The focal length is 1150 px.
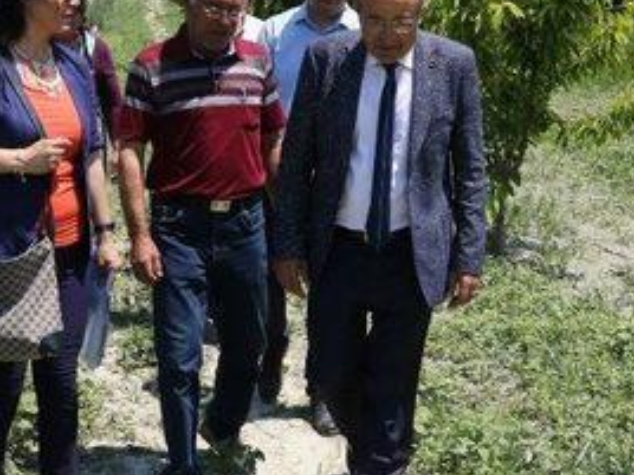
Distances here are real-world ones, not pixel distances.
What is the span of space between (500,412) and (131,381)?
1.83 metres

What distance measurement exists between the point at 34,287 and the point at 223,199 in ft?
2.94

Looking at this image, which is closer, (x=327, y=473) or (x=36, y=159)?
(x=36, y=159)

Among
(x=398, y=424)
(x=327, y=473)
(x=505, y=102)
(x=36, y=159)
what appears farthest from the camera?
(x=505, y=102)

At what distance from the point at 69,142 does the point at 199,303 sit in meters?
0.88

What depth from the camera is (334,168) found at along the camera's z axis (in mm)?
4133

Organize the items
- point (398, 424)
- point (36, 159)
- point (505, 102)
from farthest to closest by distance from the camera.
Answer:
point (505, 102)
point (398, 424)
point (36, 159)

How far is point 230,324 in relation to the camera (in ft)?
14.8

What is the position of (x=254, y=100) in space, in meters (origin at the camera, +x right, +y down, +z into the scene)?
(-0.24, -0.53, 4.40)

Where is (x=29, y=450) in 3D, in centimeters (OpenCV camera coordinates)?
(-123, 91, 485)

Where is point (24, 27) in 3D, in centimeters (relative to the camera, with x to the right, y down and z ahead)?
(-97, -70, 372)

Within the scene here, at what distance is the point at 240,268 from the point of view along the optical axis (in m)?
4.40

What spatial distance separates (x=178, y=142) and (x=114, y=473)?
1521 millimetres

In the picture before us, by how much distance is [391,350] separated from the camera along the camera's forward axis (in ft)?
13.9

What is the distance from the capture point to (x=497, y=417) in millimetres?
5431

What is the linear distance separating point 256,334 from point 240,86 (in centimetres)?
97

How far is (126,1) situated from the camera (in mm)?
33396

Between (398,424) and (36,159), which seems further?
(398,424)

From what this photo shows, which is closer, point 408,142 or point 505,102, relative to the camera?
point 408,142

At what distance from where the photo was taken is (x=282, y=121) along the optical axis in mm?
4657

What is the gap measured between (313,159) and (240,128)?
12.2 inches

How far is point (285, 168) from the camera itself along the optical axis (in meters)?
4.27

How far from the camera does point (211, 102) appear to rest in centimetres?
429
